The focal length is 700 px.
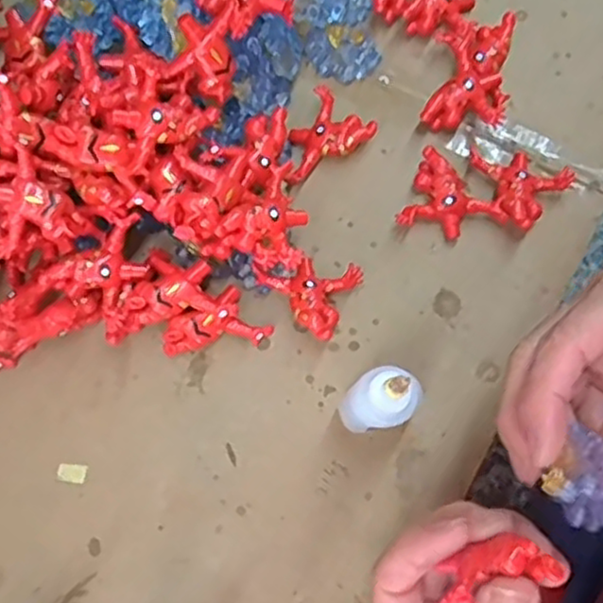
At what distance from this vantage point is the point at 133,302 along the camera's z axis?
0.312 metres

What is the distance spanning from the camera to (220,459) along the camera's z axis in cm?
31.4

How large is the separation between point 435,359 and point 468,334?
0.065 ft

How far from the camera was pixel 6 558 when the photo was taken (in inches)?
12.20

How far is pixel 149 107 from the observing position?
29.4 cm

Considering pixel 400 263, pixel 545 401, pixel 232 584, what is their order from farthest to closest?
pixel 400 263 → pixel 232 584 → pixel 545 401

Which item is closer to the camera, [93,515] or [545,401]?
[545,401]

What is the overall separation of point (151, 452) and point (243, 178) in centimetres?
13.0

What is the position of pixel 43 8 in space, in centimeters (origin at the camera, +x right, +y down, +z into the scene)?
(-11.8, -13.4, 32.7)

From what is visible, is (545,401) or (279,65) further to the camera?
(279,65)

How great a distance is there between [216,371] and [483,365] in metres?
0.123

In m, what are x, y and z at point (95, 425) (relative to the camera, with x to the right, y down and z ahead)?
(-0.094, 0.057, 0.322)

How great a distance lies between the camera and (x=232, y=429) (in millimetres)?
318

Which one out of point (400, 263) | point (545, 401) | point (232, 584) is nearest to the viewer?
point (545, 401)

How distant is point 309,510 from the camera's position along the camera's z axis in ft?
1.012

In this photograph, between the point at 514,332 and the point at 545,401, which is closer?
the point at 545,401

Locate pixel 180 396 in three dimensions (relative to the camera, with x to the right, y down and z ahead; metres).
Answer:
(-0.055, 0.044, 0.322)

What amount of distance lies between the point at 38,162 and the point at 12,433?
0.123 meters

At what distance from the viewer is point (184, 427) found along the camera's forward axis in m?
0.318

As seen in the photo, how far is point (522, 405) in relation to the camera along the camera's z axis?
0.784 ft

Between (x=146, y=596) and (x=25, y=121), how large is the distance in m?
0.208

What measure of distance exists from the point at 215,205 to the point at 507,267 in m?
0.141

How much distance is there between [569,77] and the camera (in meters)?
0.354
